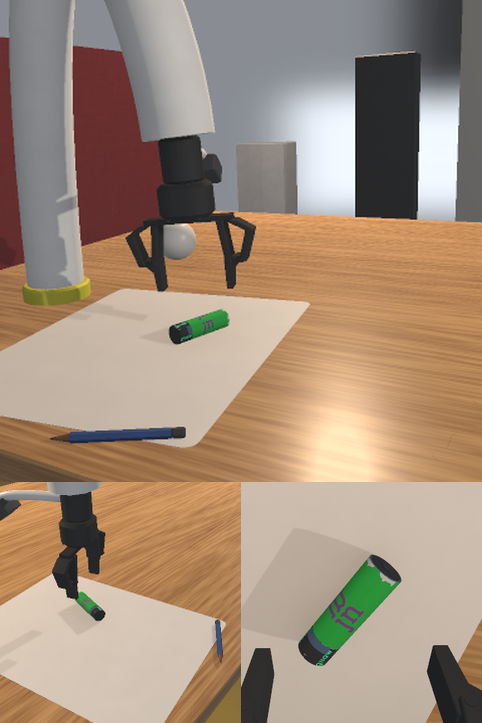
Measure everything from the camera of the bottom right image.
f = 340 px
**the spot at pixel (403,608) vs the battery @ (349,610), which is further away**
spot at pixel (403,608)

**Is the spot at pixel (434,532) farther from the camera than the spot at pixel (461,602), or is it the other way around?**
spot at pixel (461,602)

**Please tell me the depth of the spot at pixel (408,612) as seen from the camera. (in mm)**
210

